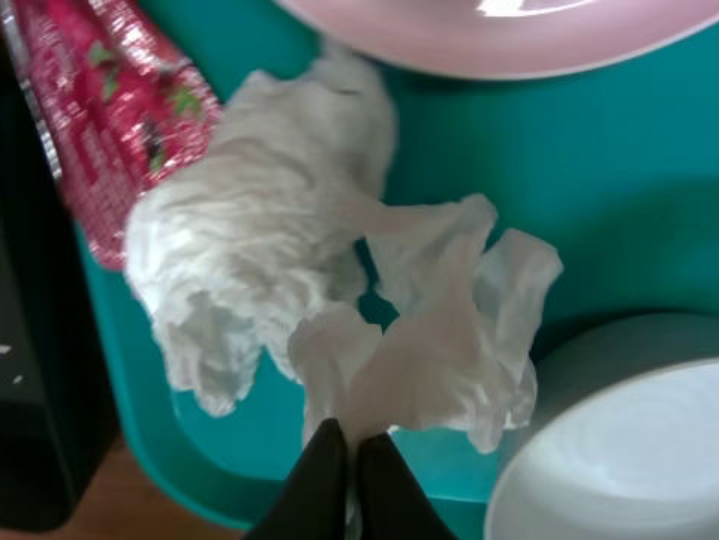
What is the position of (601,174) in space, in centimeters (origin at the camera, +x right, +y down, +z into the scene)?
(7.2, -2.8, 14.5)

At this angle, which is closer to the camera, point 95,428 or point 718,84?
point 718,84

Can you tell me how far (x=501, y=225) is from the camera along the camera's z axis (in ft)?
0.507

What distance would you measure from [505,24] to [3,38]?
0.159 metres

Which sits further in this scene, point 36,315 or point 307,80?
point 36,315

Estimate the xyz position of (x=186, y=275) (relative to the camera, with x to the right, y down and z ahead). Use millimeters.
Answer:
(-47, 1, 132)

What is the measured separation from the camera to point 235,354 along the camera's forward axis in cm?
14.6

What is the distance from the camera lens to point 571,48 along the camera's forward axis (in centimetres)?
11.8

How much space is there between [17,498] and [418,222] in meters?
0.203

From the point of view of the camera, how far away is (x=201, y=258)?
0.131 m

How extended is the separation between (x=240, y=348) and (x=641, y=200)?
0.421ft

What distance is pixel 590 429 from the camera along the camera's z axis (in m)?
0.173

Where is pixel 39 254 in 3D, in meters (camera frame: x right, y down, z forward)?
(-0.105, -0.005, 0.157)

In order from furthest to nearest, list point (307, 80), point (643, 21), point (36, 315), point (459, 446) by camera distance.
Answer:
point (459, 446), point (36, 315), point (307, 80), point (643, 21)

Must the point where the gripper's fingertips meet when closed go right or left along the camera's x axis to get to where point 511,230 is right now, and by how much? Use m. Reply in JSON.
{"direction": "right", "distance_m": 0.048}

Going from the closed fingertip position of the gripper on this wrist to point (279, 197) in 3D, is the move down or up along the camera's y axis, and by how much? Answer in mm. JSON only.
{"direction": "up", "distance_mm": 53}

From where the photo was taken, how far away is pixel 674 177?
0.142 meters

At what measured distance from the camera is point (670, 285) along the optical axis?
154mm

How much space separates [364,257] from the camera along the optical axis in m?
0.154

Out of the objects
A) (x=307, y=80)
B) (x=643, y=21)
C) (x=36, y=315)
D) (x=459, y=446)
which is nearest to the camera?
(x=643, y=21)

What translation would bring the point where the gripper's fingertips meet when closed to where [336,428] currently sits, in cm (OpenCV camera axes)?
(-0.2, -0.6, -0.9)

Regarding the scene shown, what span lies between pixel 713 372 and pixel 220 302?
0.158 m

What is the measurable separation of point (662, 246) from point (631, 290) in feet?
0.053

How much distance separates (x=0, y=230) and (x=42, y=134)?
31mm

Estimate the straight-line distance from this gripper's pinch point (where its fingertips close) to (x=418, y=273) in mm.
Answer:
49

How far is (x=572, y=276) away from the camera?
157 mm

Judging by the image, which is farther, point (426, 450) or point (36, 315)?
point (426, 450)
